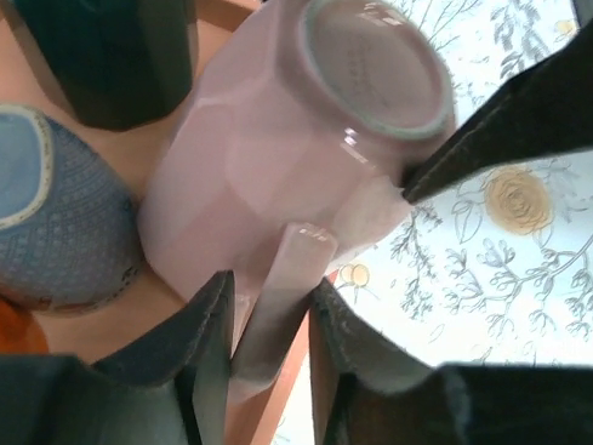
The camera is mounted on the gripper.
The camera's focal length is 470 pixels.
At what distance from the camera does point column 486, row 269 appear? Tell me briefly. Point column 486, row 269 has a depth from the camera of 25.8 cm.
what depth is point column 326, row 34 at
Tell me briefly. Relative to the camera, point column 326, row 34 sits at a depth of 11.6 cm.
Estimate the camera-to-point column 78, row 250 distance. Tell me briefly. The z-distance from the camera to point column 78, row 250 is 15.8 cm.
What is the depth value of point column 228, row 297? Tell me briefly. The z-distance from the camera to point column 228, row 297 is 11.1 cm.
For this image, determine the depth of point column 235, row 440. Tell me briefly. In this image, the depth of point column 235, row 440 is roughly 19.9 cm.
